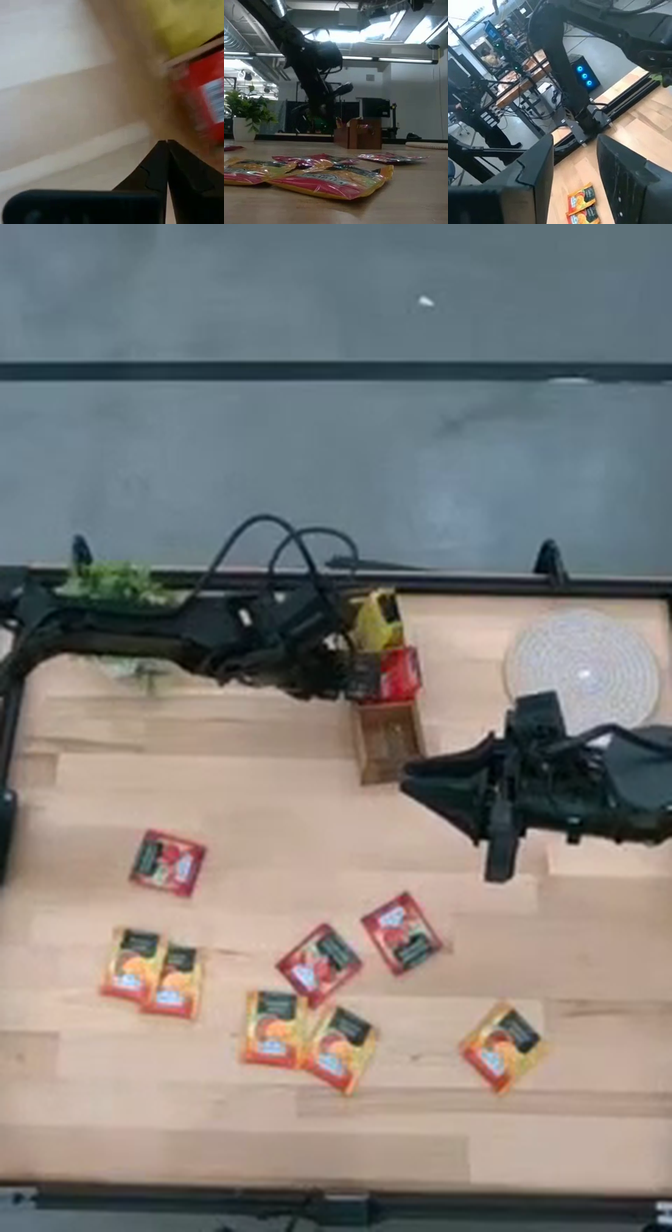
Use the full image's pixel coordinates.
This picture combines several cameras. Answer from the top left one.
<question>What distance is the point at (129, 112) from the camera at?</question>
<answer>5.8 in</answer>
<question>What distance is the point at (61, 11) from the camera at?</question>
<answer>5.5 in</answer>
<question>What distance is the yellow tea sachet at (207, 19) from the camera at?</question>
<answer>4.4 in</answer>
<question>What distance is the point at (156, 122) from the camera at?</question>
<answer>6.0 in</answer>
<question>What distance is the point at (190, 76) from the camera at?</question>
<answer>5.5 in</answer>
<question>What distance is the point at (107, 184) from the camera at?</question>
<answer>5.6 in</answer>
